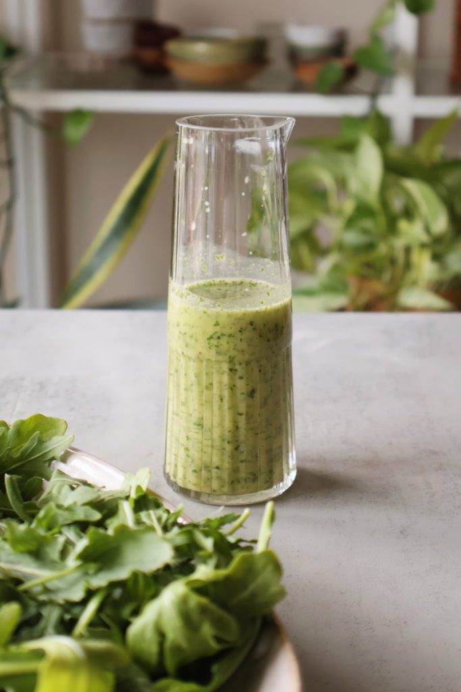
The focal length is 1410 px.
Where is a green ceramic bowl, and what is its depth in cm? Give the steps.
Position in the image: (218, 50)
Edge pixels: (165, 49), (265, 49)
Size in the image = 265 - 165 = 100 px
Real size ≈ 13.0 cm
Distance from the camera = focal length * real size / size in the image = 1410 * 13.0 / 100 = 183.3 cm
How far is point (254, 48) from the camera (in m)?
1.833
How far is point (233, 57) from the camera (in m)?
1.823
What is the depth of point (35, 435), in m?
0.993
